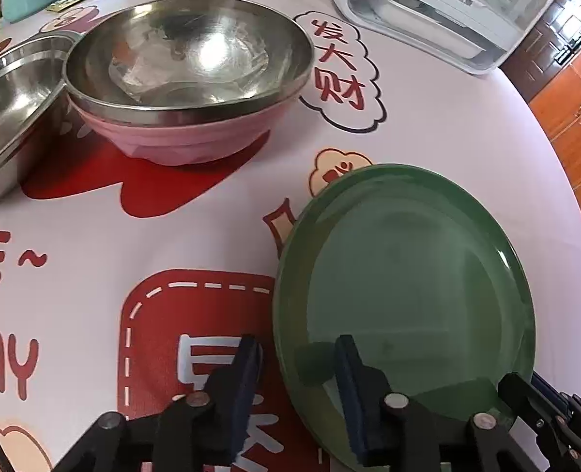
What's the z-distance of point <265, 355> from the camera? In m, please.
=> Close to 0.125 meters.
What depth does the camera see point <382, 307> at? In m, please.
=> I'd say 0.140 meters.
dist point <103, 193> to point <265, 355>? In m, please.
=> They're about 0.120 meters apart.
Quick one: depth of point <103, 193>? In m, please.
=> 0.139 meters or so.
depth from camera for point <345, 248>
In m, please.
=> I'd say 0.145 meters.
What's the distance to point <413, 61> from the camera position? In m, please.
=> Maybe 0.288 meters.
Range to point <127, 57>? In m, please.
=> The depth is 0.122 meters.
